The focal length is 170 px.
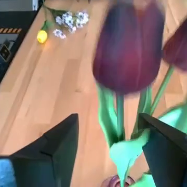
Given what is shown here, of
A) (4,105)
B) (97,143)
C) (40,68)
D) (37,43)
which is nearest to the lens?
(97,143)

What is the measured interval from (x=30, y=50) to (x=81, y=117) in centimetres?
32.2

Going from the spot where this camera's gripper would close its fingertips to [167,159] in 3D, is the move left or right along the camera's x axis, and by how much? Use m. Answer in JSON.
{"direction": "right", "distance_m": 0.024}

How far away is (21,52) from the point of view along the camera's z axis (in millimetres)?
574

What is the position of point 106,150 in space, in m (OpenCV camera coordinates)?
(0.029, 0.124, 0.365)

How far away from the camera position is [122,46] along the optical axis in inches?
3.98

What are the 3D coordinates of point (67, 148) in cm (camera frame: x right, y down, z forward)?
(-1.1, 2.4, 7.4)

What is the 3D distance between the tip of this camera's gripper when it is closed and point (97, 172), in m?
0.272

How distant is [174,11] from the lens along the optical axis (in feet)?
2.118

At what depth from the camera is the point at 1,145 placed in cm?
38.8

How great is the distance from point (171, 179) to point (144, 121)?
3.2 centimetres

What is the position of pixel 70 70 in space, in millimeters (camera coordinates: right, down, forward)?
(-69, -70, 508)

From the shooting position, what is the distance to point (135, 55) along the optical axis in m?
0.103

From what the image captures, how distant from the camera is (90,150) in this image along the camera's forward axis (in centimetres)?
36.8

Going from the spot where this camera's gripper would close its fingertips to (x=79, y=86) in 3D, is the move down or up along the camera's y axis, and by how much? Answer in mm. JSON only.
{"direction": "up", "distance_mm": 38}

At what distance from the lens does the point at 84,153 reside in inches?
14.37

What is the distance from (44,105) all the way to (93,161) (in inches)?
7.55

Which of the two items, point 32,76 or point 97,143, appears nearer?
point 97,143

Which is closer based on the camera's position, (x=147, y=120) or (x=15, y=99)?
(x=147, y=120)

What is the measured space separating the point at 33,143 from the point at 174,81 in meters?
0.464

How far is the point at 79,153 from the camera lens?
1.200ft

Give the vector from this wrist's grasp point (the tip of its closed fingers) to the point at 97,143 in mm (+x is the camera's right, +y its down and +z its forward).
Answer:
(1, 93, 266)

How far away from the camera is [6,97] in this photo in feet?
1.537

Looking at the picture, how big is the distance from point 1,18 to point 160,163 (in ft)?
10.249

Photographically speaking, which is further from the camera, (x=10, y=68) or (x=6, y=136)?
(x=10, y=68)

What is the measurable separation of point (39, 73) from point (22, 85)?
0.065 metres

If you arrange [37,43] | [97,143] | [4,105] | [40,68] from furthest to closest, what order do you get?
[37,43]
[40,68]
[4,105]
[97,143]
